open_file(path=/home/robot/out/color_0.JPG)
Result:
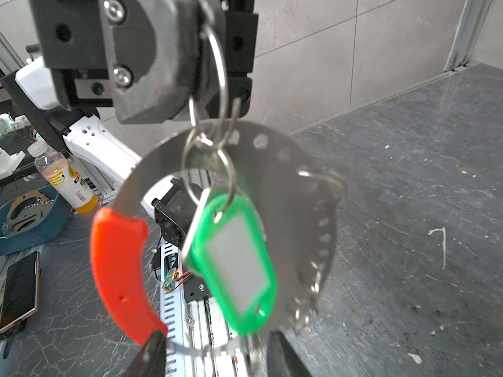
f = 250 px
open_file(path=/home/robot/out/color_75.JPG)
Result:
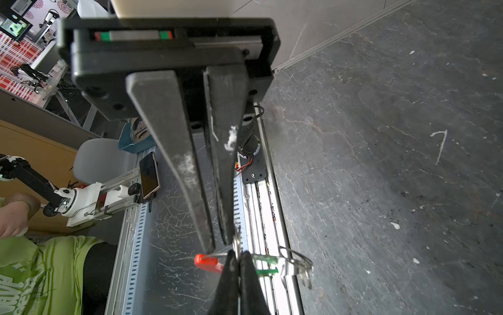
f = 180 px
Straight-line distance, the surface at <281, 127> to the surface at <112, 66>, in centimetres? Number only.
46.2
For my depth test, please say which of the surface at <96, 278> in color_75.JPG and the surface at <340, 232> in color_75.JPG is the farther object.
surface at <96, 278> in color_75.JPG
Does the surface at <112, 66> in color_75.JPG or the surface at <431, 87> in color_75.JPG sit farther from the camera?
surface at <431, 87> in color_75.JPG
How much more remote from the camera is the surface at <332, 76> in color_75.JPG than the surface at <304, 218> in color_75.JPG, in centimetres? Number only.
10.1
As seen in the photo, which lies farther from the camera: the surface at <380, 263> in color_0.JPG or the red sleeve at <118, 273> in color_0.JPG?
surface at <380, 263> in color_0.JPG
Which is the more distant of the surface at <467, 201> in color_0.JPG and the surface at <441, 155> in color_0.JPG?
surface at <441, 155> in color_0.JPG
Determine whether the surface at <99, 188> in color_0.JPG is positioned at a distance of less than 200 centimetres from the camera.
yes
